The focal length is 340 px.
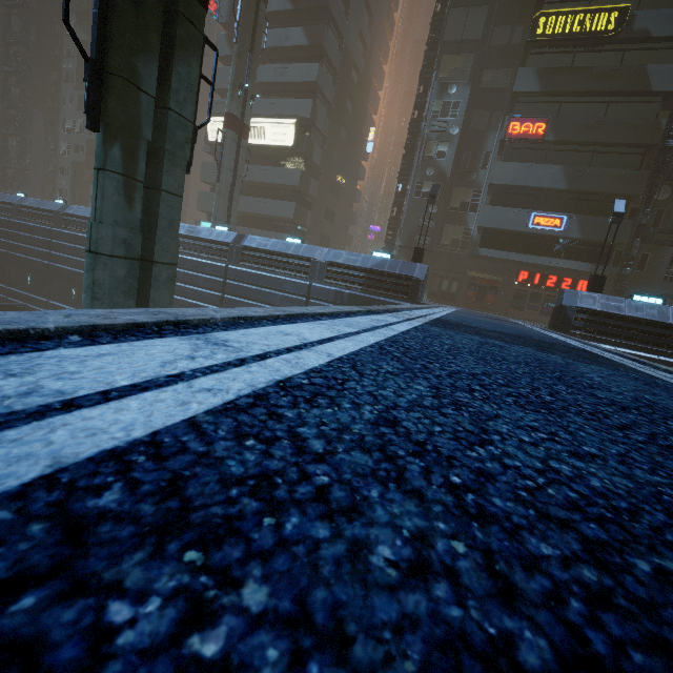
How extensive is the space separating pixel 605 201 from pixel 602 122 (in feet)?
16.1

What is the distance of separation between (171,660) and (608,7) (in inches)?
1319

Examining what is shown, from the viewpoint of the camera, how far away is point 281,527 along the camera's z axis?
53cm

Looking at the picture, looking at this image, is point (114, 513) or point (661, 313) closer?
point (114, 513)

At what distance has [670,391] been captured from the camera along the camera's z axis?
116 inches

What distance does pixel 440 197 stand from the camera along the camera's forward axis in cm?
2680

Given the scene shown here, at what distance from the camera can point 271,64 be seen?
31.6 m

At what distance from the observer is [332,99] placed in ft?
110

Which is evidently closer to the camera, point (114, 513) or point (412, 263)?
point (114, 513)

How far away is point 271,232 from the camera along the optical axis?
33.2 meters

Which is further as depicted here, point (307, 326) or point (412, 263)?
point (412, 263)

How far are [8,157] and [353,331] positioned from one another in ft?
228

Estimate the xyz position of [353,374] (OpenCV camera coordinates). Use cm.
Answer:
(8, 17, 148)

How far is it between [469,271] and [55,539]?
30148mm

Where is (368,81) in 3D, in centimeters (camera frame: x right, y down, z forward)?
(382, -3038, 4009)

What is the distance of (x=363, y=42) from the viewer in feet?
122

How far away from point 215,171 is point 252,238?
18.7m

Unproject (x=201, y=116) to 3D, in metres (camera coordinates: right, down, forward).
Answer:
(-31.00, -50.53, 77.19)

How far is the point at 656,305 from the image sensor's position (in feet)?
47.9

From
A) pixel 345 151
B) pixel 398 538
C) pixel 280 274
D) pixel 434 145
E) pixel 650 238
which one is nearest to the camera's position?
pixel 398 538

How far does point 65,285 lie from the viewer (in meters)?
27.8

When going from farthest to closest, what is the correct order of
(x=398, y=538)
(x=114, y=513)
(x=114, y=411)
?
(x=114, y=411)
(x=398, y=538)
(x=114, y=513)

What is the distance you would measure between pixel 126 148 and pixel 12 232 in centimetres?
3298
